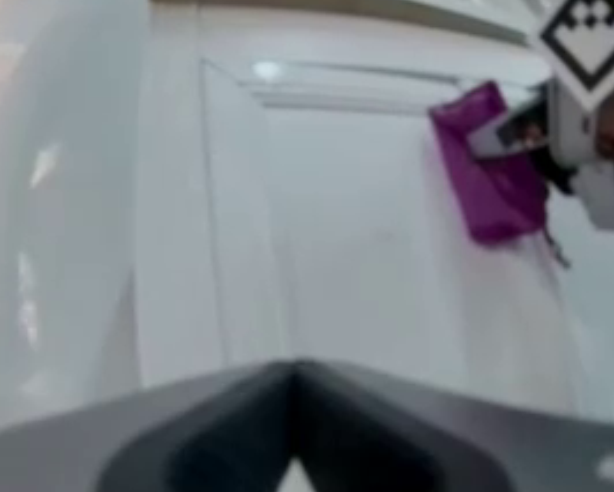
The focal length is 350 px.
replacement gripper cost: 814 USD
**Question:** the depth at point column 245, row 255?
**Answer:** 9.0 inches

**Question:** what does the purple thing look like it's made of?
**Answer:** soft fabric, like a cloth

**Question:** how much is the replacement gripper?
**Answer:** The replacement gripper costs 814 USD.

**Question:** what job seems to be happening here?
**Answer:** It looks like a white panelled surface is being wiped down.

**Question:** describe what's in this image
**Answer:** A wrist or gripper camera view of a white panelled surface, with a purple cloth-like item held against it by another gripper at the upper right and dark gripper fingers along the bottom.

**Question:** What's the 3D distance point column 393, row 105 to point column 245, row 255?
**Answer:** 8.3 inches

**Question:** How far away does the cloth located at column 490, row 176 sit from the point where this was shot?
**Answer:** 11.1 inches

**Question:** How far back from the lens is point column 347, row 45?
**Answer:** 12.9 inches

